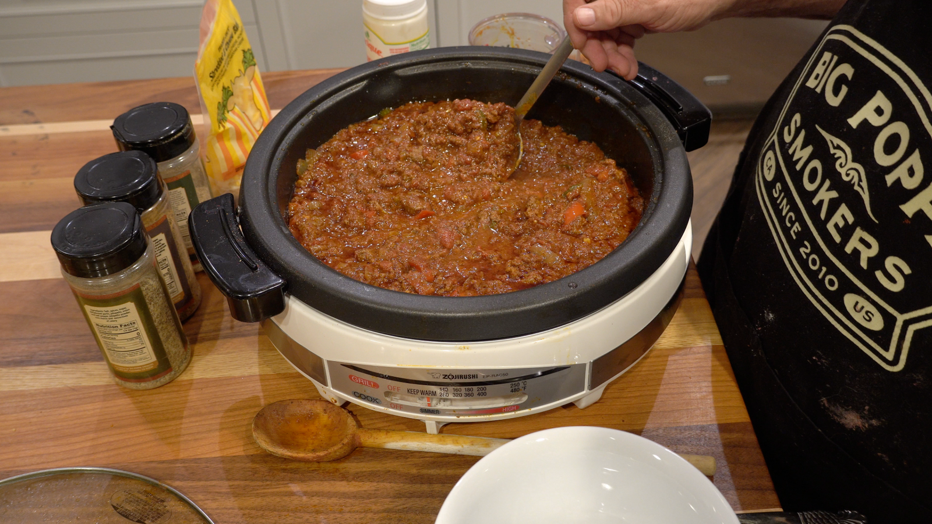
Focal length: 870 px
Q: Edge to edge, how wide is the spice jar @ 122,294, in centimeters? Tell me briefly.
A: Measured across, the spice jar @ 122,294 comes to 6.4 cm.
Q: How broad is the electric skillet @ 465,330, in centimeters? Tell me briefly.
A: The true width of the electric skillet @ 465,330 is 34.8 cm.
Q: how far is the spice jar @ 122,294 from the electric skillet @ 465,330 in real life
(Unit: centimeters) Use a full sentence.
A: In the real scene, the electric skillet @ 465,330 and the spice jar @ 122,294 are separated by 26.3 cm, point to point.
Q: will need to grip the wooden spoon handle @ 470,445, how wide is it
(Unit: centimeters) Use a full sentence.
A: To fit around the wooden spoon handle @ 470,445, the fingers should spread 1.3 cm.
